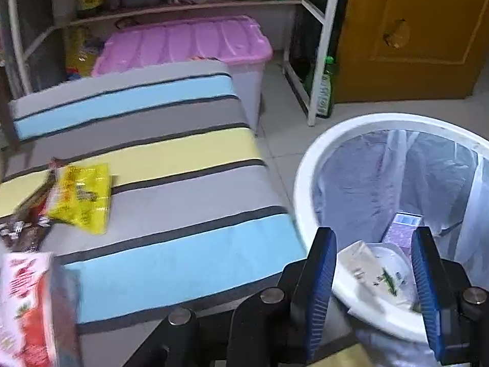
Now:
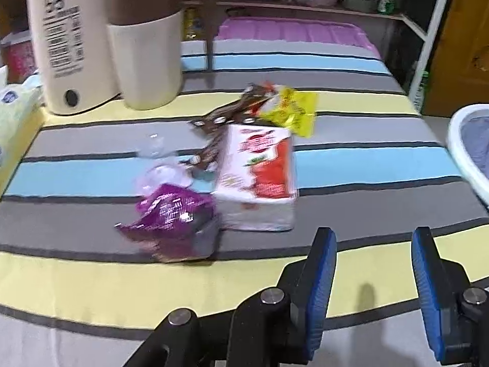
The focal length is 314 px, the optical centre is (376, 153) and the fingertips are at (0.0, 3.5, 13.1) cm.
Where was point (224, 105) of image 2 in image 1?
[24, 201]
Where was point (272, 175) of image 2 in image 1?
[36, 332]
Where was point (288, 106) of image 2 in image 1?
[70, 198]
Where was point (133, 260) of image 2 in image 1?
out of view
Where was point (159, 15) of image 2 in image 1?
out of view
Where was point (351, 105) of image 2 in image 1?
[159, 163]
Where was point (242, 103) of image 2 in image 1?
[35, 198]
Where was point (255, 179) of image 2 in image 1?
[25, 338]
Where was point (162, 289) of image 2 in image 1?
out of view
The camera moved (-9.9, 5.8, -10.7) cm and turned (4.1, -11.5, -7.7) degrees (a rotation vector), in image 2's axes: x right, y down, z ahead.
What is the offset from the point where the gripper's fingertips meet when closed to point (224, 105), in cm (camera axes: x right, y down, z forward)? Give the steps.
Same point in image 1: (24, 201)
Lens distortion: too large to triangulate
Depth by eye ≈ 27.8 cm
Right of the camera ≈ -14.8 cm
Down from the camera ≈ -4.7 cm
From the fingertips = (right, down, depth) − fingertips = (-14.8, -4.7, 27.8) − (0.0, 3.5, 13.1) = (-14.8, -8.2, 14.7) cm
Is that point where the fingertips would close? no
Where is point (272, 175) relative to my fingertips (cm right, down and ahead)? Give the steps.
Same point in image 1: (36, 332)
Lens distortion: too large to triangulate
Depth by eye ≈ 19.3 cm
Right of the camera ≈ -6.7 cm
Down from the camera ≈ 1.4 cm
From the fingertips = (right, down, depth) − fingertips = (-6.7, 1.4, 19.3) − (0.0, 3.5, 13.1) = (-6.7, -2.1, 6.2) cm
Is that point where the fingertips would close? no
